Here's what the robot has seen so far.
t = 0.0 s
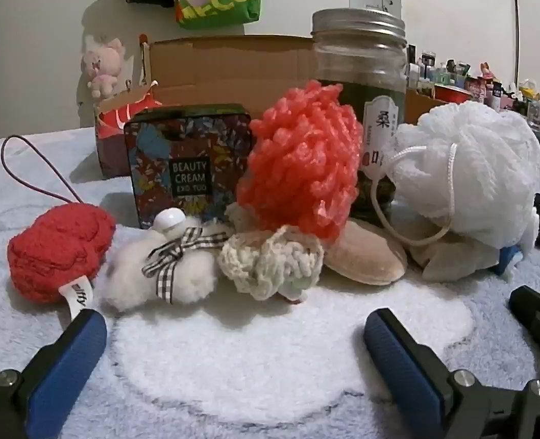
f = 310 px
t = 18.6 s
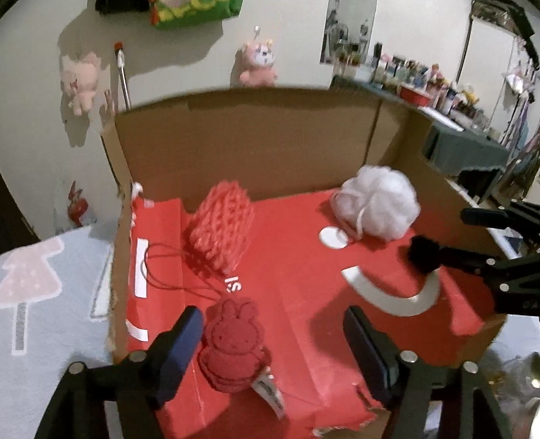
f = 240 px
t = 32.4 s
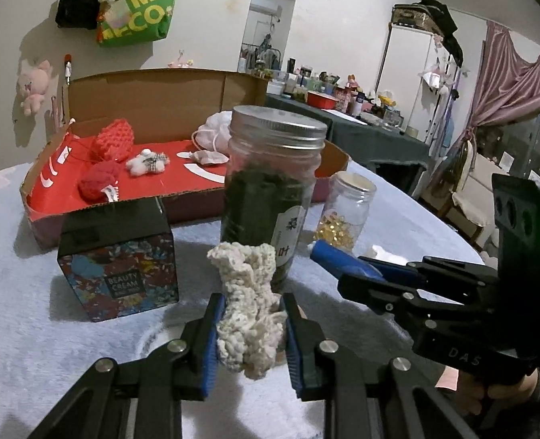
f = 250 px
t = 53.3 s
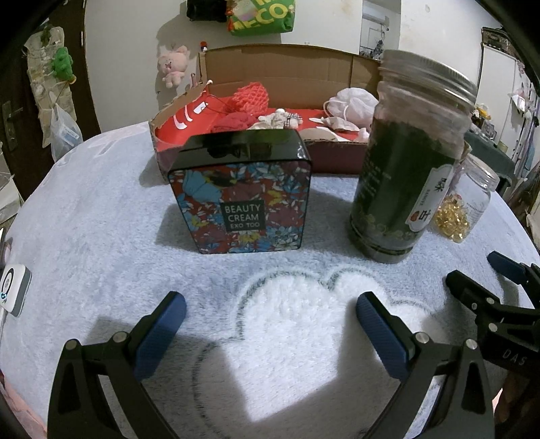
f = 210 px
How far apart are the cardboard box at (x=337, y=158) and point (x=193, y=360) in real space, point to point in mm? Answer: 183
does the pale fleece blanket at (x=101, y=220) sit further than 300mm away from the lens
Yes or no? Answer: No.
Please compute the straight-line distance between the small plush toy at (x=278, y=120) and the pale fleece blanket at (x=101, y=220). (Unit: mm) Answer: 245
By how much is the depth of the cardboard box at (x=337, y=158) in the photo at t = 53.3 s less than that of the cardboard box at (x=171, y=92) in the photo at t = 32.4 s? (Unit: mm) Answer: 189
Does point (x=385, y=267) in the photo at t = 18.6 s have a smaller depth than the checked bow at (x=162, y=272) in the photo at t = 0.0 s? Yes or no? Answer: No.
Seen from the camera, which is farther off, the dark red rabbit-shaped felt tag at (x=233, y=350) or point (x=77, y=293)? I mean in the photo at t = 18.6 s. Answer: point (x=77, y=293)
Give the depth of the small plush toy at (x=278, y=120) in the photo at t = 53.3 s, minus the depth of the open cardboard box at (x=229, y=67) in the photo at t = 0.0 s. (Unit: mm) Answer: -188
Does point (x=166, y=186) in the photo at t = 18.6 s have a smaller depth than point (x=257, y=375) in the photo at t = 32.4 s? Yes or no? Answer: No.
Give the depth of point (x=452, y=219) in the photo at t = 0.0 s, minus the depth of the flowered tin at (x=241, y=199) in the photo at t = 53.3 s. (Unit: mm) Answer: 28
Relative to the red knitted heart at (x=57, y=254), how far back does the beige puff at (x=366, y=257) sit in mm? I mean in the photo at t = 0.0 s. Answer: 32
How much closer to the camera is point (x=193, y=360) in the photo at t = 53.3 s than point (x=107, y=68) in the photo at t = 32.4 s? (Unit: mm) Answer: 717
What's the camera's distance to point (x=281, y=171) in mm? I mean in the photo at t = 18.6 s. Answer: 266
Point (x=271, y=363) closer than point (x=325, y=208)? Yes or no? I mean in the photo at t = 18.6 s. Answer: Yes.
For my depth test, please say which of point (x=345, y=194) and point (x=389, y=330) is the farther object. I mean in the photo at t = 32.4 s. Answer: point (x=345, y=194)
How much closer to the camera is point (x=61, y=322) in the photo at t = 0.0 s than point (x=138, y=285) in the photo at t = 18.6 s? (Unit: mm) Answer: 57
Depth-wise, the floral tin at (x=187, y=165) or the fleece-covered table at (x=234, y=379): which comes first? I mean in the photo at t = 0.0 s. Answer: fleece-covered table
